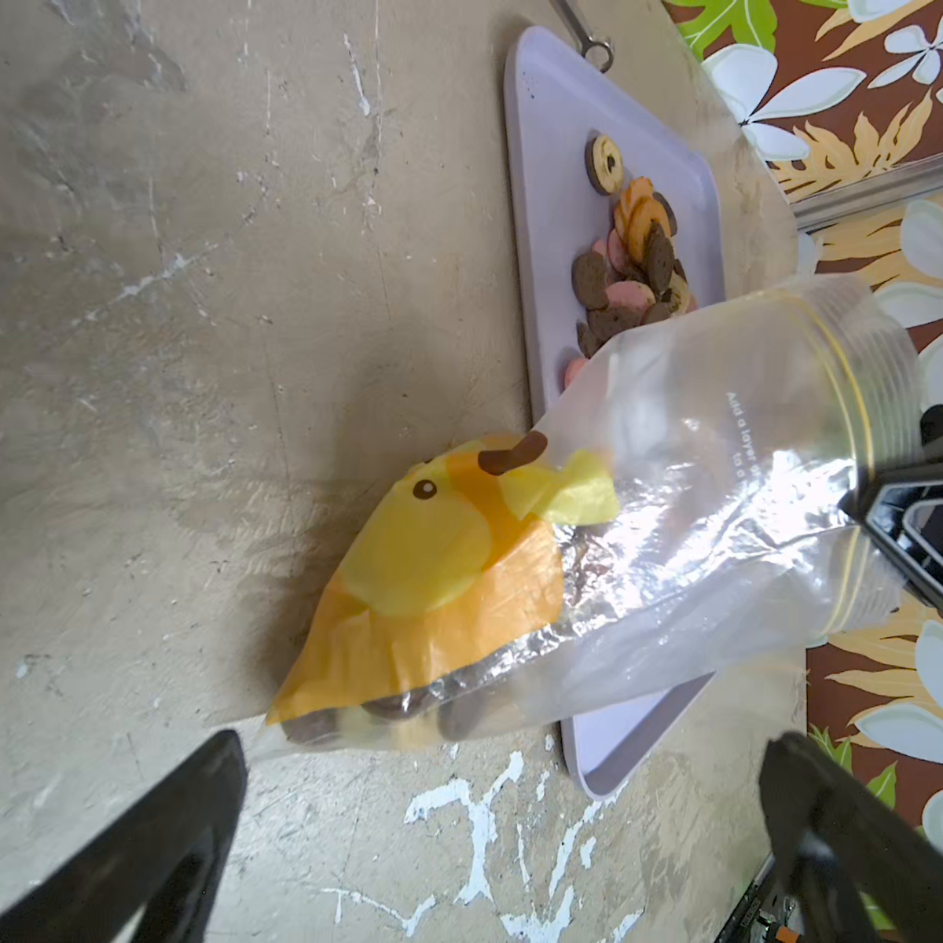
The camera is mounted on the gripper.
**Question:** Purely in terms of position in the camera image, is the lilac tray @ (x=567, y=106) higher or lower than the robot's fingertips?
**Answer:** The lilac tray @ (x=567, y=106) is higher in the camera image.

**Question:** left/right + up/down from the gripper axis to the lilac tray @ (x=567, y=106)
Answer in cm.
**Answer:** You'd move 3.4 centimeters to the right and 12.3 centimeters up.

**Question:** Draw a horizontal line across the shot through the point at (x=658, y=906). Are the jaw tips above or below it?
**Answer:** The jaw tips appear above the point at (x=658, y=906) in the shot.

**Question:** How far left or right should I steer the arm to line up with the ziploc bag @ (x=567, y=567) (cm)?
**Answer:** Close to 1.8 centimeters to the right.

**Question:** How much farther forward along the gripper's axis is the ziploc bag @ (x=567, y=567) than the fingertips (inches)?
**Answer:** 2.6 inches or so.

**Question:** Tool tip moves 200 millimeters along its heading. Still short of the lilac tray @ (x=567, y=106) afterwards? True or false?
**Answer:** True.

